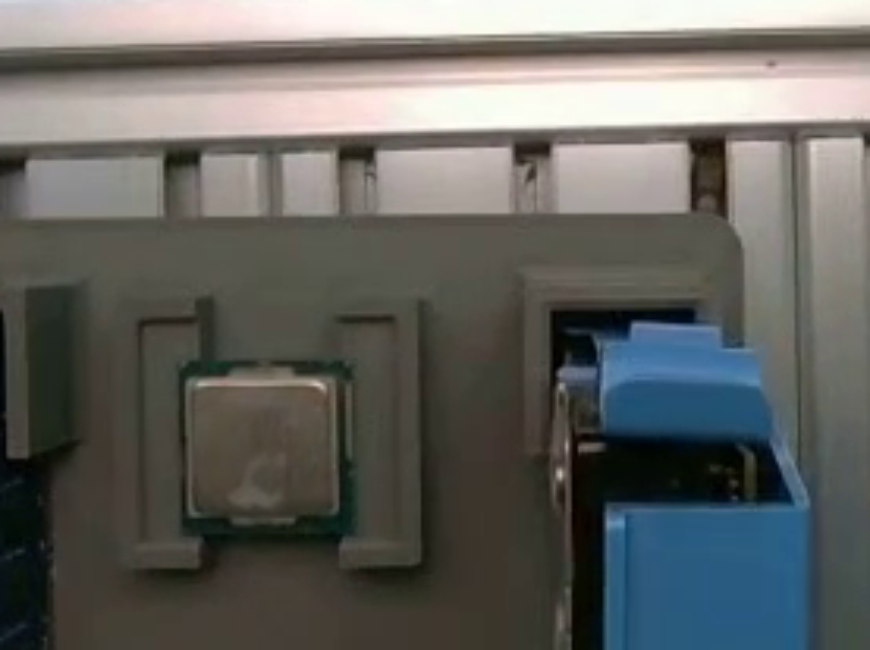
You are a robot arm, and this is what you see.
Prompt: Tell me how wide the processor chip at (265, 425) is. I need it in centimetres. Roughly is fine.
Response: Roughly 3 cm.

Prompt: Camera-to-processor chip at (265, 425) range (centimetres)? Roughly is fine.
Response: I'd estimate 26 cm.

